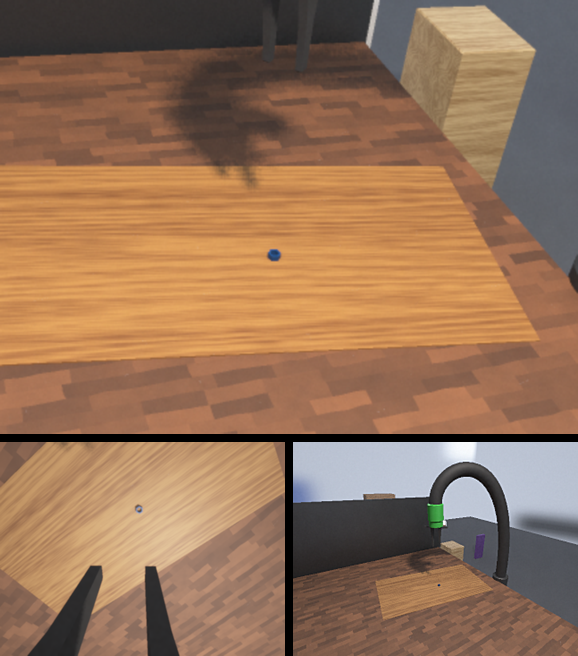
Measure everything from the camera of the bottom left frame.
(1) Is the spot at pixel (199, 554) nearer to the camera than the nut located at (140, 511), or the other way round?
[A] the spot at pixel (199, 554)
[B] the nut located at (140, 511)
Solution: [B]
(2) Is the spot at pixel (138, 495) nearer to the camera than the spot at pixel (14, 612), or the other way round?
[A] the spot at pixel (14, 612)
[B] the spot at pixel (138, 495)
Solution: [B]
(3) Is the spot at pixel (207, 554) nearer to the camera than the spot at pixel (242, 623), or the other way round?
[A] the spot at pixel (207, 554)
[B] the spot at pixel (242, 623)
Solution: [A]
